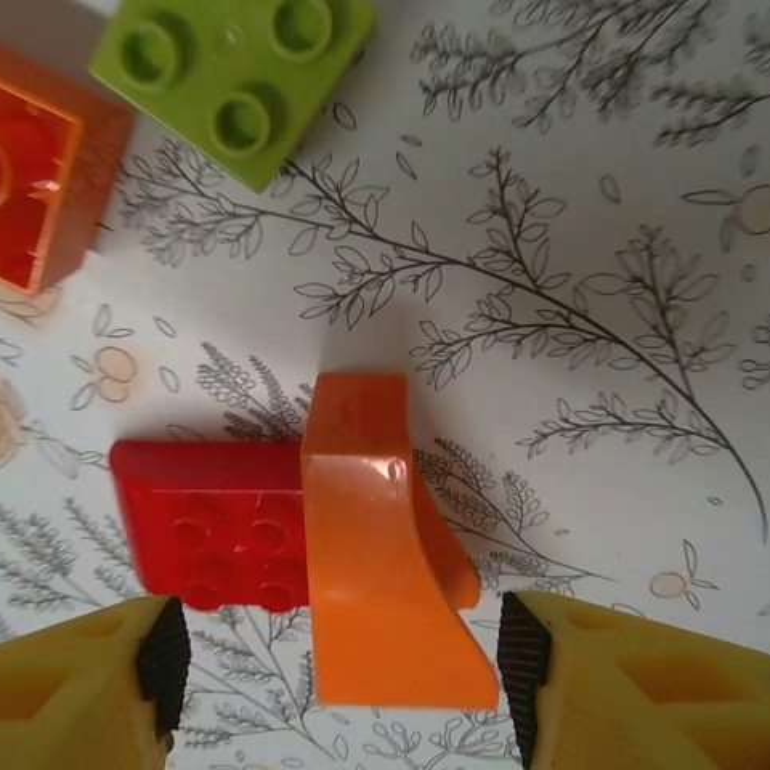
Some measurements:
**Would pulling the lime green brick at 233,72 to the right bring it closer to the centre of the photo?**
yes

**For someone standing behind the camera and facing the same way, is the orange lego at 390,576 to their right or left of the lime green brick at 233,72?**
right

